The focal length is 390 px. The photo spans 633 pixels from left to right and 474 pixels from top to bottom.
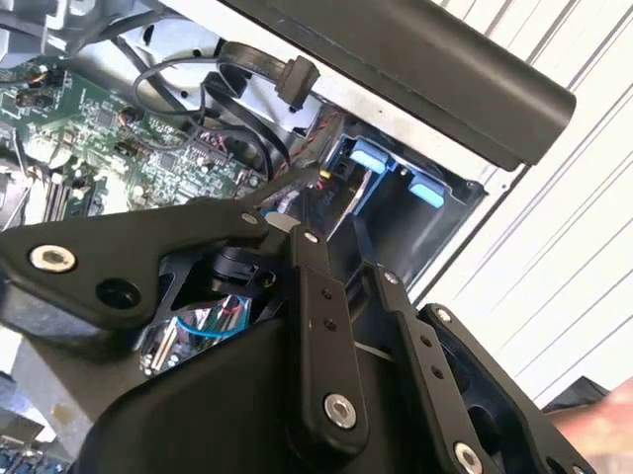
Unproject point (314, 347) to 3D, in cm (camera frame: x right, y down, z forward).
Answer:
(0.0, 2.2, 7.6)

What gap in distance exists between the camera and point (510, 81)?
5.96 inches

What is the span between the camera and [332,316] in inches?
3.44

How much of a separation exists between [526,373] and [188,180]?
0.393 meters

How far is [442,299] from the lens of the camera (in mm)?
383

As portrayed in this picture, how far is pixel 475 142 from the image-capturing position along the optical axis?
0.159 meters

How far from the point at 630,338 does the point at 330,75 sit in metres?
0.416

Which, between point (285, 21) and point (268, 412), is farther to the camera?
point (285, 21)

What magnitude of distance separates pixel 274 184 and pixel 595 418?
633 mm

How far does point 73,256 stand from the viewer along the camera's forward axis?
0.070m

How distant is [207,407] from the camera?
0.207ft

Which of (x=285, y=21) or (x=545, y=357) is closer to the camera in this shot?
(x=285, y=21)

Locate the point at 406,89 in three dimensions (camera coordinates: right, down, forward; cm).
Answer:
(3.6, -5.7, 15.3)

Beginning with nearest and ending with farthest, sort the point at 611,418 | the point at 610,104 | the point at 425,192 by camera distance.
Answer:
1. the point at 425,192
2. the point at 610,104
3. the point at 611,418

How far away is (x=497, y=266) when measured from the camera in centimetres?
36.2

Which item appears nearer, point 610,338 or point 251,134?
point 251,134

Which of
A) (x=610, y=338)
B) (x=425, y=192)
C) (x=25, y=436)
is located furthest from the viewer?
(x=610, y=338)

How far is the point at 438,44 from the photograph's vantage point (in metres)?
0.147

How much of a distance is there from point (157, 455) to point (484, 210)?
158 mm

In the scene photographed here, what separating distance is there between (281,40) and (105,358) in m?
0.129

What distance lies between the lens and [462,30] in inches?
5.83

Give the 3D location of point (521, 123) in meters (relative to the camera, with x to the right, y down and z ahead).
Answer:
(0.082, -0.044, 0.154)

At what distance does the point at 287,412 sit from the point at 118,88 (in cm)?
34.0
